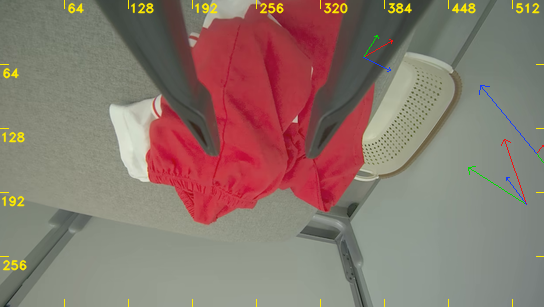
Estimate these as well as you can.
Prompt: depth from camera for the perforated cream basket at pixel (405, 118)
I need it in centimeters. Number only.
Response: 55.8

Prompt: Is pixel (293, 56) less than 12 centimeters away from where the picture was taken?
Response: no

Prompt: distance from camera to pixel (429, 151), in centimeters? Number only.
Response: 52.0

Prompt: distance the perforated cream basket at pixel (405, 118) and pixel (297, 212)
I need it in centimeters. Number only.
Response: 40.0

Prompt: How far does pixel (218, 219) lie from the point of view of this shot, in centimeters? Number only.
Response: 38.2

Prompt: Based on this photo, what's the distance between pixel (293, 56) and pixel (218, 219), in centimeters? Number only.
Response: 31.6

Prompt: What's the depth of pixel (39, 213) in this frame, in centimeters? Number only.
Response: 65.0

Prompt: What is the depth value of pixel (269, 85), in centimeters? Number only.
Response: 15.3

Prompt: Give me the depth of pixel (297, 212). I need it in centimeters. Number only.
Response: 38.2

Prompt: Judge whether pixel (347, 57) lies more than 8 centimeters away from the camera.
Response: no

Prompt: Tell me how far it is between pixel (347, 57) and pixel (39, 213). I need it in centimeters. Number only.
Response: 100.5

